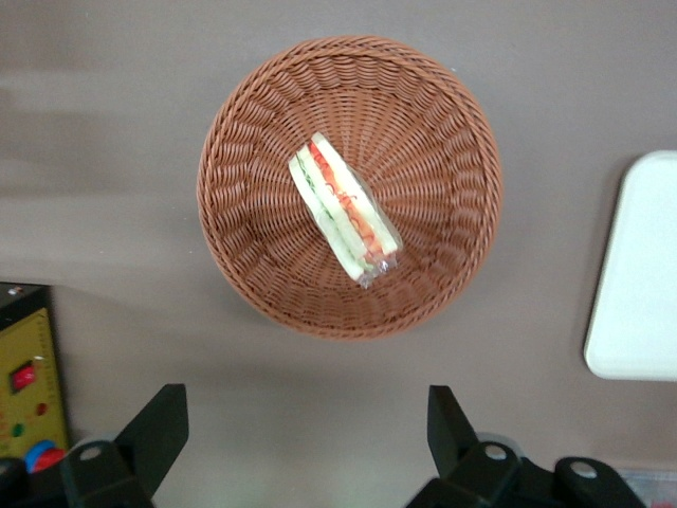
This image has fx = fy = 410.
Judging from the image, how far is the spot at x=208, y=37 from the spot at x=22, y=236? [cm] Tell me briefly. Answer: A string stretched from the spot at x=208, y=37 to the spot at x=22, y=236 would measure 30.9 centimetres.
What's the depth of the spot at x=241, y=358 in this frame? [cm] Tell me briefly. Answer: Relative to the camera, the spot at x=241, y=358 sits at a depth of 50.8 centimetres.
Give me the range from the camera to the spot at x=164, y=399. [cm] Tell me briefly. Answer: The range from the camera to the spot at x=164, y=399 is 13.2 centimetres.
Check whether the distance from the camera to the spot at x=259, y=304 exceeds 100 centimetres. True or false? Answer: false
